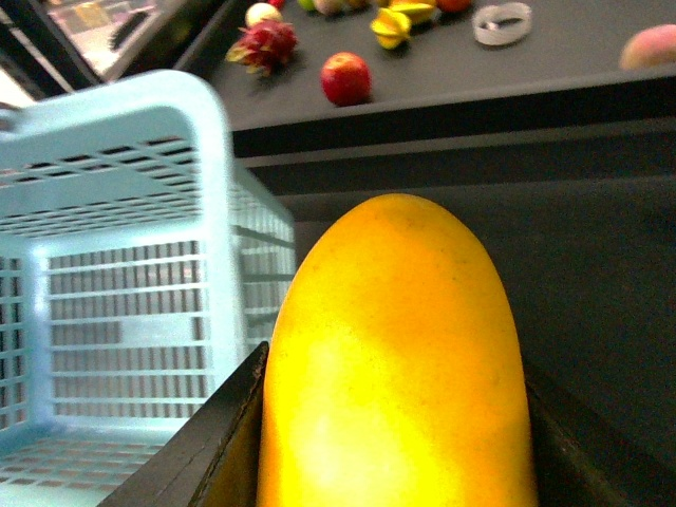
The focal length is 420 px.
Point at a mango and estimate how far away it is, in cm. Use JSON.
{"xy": [396, 370], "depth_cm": 6.6}
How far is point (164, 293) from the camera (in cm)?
43.6
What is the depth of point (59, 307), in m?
0.461
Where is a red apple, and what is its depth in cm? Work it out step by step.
Location: (345, 77)
Endpoints: (320, 79), (371, 79)
Span in the image = 371 - 320 = 51 px
Real span ≈ 9.3 cm
Distance from the camera = focal length * real span / span in the image = 420 * 9.3 / 51 = 76.6 cm
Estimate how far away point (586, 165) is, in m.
0.512
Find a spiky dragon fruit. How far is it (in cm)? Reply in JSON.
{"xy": [262, 47], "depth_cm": 93.7}
